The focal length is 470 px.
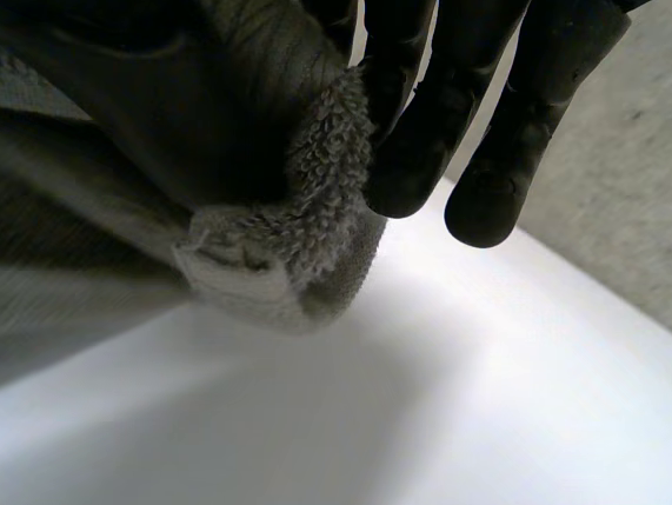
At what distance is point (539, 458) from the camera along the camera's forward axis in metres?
0.216

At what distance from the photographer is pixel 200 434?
0.520 feet

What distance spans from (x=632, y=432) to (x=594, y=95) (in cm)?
33.7

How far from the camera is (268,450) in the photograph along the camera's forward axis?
0.164 m

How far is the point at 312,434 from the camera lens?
0.177 metres

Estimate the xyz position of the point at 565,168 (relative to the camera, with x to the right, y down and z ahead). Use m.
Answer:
(0.240, -0.087, 0.482)

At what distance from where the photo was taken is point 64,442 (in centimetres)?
14.1

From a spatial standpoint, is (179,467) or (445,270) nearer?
(179,467)

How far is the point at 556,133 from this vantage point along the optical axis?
484mm

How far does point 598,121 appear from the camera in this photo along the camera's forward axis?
0.460m

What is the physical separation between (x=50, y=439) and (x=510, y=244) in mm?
402

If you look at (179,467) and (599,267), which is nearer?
(179,467)

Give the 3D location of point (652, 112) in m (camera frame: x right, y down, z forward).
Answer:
(0.300, -0.133, 0.434)

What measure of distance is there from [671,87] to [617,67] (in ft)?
0.167

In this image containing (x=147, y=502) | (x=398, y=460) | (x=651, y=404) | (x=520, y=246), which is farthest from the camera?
(x=520, y=246)

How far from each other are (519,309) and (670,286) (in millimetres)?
213

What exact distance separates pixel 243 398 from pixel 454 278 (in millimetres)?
200

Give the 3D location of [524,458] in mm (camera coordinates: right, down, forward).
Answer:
(86, 94, 212)

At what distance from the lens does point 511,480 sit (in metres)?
0.197

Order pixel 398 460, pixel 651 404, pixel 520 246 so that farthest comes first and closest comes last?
1. pixel 520 246
2. pixel 651 404
3. pixel 398 460

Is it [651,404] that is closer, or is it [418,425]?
[418,425]

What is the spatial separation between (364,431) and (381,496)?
2.6 centimetres

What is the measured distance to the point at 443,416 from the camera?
8.39 inches
